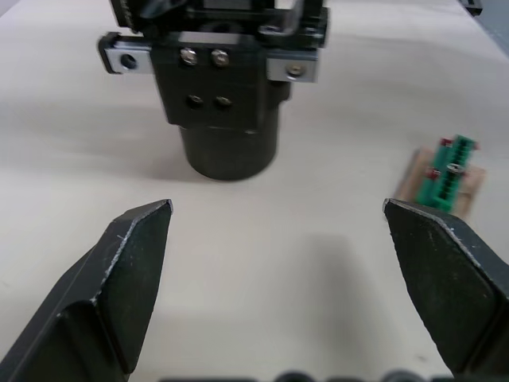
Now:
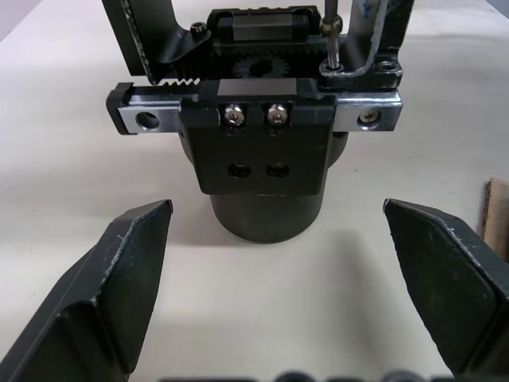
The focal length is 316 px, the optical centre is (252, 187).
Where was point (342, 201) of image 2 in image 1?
[297, 159]
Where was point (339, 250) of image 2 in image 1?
[287, 195]
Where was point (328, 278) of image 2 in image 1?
[274, 215]
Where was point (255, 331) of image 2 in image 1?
[209, 248]
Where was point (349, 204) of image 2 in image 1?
[302, 161]
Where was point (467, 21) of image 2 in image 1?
[439, 20]
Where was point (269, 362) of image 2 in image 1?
[216, 270]
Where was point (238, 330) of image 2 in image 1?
[195, 247]
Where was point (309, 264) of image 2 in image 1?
[261, 204]
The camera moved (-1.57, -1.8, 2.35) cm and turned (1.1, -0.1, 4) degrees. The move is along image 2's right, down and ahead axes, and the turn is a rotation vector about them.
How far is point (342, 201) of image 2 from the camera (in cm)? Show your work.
Match in image 1: (297, 159)
Lens distortion: small
Corrected for the turn = (297, 159) rotated by (-1.1, 0.1, -4) degrees = (296, 162)
Shift in x = 296 - 342 = -46 px
Pixels from centre = 296 - 252 = 44 px
Depth = (focal length * move right - pixels from centre * move ahead) / shift = (316 * (-1.57) - 44 * 2.35) / (-46) = (-496.12 - 103.4) / (-46) = -599.52 / (-46) = 13.0 cm
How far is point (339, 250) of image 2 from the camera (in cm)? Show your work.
Match in image 1: (287, 195)
Lens distortion: small
Corrected for the turn = (287, 195) rotated by (-1.1, 0.1, -4) degrees = (288, 199)
Shift in x = 288 - 339 = -51 px
Pixels from centre = 288 - 252 = 36 px
Depth = (focal length * move right - pixels from centre * move ahead) / shift = (316 * (-1.57) - 36 * 2.35) / (-51) = (-496.12 - 84.6) / (-51) = -580.72 / (-51) = 11.4 cm
